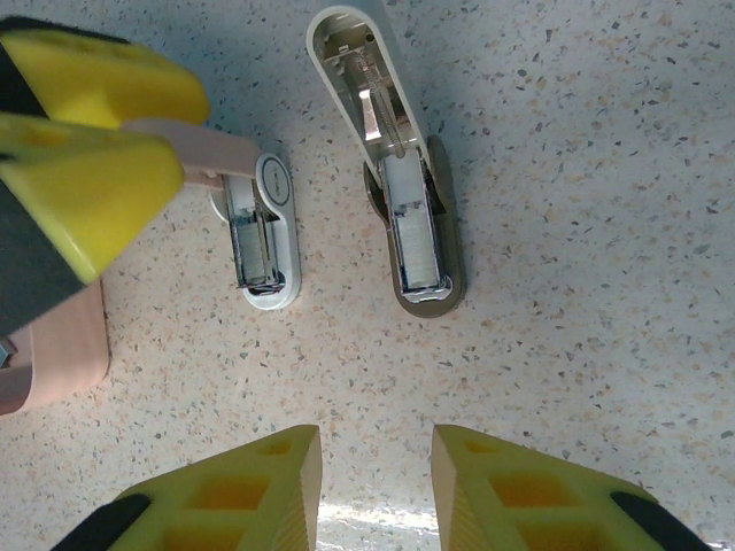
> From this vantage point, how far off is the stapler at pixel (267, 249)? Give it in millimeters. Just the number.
193
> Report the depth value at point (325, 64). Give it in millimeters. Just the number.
132
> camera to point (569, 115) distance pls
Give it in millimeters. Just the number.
161
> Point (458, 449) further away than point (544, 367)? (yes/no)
no
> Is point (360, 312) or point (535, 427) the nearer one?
point (535, 427)
